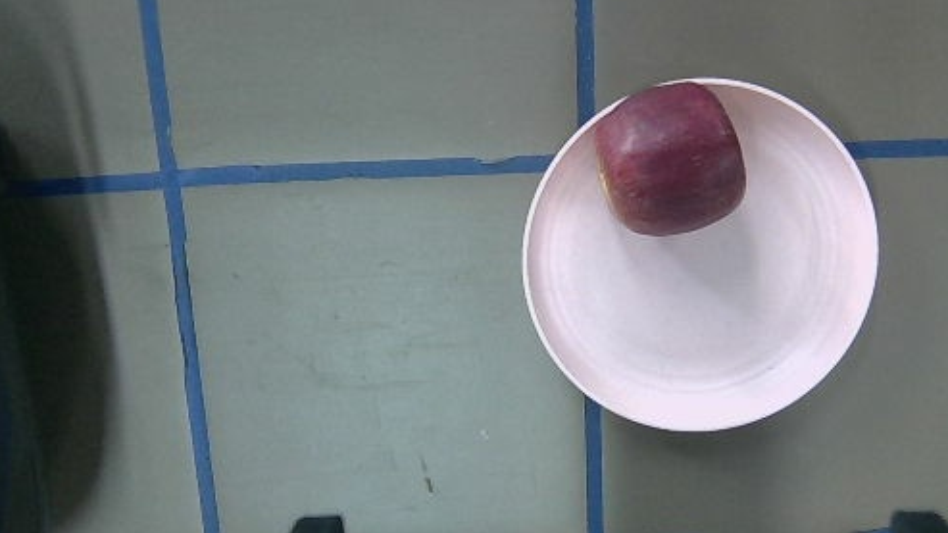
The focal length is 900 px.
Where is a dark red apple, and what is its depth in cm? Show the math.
Pixel: (670, 147)
Endpoints: (651, 87), (687, 231)
Size in pixels = √((687 - 651)² + (231 - 87)²) = 148 px
Real size ≈ 7.4 cm
Distance = focal length × real size / size in pixels = 900 × 7.4 / 148 = 45.0 cm
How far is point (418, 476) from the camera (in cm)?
55.5
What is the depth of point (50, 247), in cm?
52.4
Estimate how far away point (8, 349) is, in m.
0.49
